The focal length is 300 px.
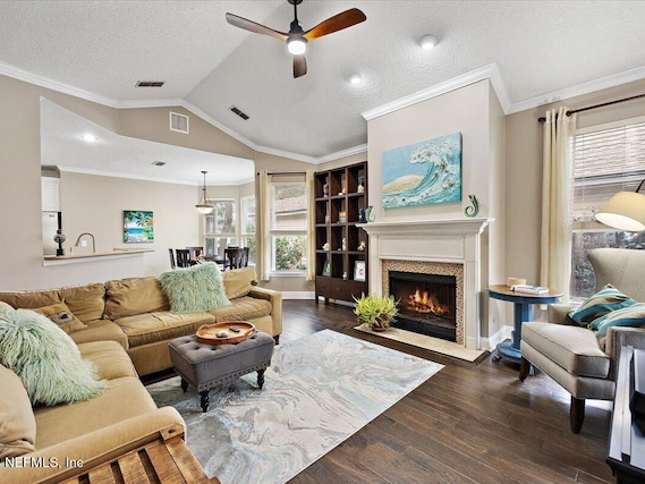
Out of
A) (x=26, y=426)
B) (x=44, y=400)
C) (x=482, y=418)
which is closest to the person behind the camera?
(x=26, y=426)

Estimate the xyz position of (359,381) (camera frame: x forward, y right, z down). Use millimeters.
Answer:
(2640, 322, 1211)

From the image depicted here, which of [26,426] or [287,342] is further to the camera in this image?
[287,342]

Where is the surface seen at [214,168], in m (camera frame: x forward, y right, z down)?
(6.49, -2.31, -1.57)

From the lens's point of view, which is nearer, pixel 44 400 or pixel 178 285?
pixel 44 400

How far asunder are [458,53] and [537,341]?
2.76 m

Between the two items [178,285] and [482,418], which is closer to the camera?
[482,418]

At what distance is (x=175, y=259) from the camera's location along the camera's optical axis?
23.6 ft

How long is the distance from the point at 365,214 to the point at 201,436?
3.33 metres

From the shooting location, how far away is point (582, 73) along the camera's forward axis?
3096 mm

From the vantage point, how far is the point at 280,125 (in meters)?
4.99

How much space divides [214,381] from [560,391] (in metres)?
2.71

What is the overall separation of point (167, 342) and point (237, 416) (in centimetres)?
103

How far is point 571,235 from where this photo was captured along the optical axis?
132 inches

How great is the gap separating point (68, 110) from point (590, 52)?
567 cm

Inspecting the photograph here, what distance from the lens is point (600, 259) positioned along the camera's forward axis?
2770mm

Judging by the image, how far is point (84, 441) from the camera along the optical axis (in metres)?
1.01

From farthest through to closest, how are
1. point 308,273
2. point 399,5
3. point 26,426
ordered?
1. point 308,273
2. point 399,5
3. point 26,426

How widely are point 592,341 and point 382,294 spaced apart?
2345 millimetres

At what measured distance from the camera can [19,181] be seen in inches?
126

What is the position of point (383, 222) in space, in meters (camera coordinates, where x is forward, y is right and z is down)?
(4.04, 0.81, -0.25)

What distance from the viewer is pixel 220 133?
5.38m

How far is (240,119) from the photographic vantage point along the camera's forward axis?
5.05 meters
